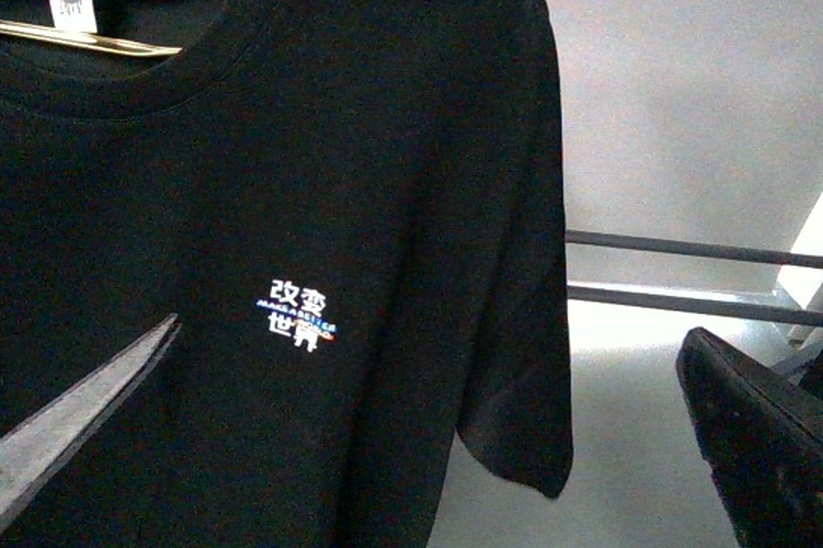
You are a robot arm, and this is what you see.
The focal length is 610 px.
forward distance from the fingertips along the gripper's pointing direction to the black shirt seen at column 268, row 189	17.7cm
L/R offset from the fingertips to the black shirt seen at column 268, row 189	left: 6.0cm
